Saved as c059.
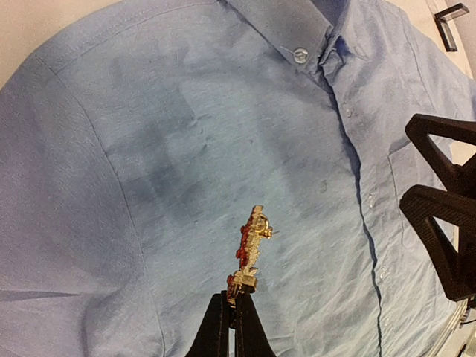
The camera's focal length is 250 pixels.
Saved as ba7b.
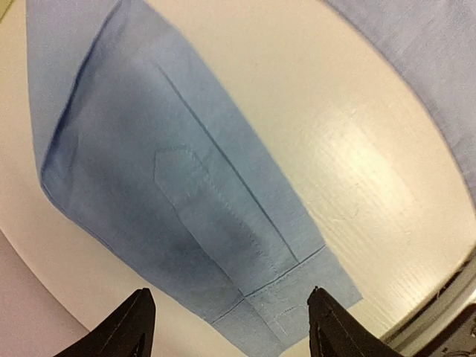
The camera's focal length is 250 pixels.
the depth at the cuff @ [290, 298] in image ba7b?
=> 0.156m, roughly.
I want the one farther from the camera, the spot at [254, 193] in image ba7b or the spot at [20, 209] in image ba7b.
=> That's the spot at [20, 209] in image ba7b.
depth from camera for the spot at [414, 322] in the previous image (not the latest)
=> About 0.272m.
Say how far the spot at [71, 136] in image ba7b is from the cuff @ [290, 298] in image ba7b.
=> Straight line: 0.187m.
